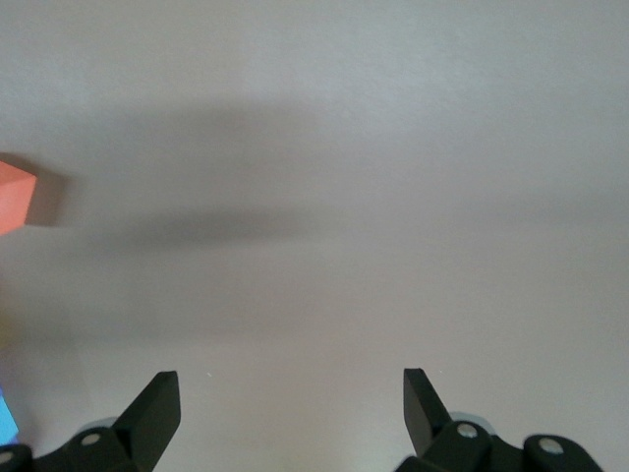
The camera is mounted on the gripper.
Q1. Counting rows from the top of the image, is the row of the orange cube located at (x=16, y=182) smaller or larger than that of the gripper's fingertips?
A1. smaller

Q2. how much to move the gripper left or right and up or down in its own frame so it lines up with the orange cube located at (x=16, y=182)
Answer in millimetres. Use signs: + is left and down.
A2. [288, -90]

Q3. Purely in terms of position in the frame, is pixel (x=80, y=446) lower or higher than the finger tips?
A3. lower

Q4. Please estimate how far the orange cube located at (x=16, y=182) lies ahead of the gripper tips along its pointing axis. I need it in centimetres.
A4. 22.8

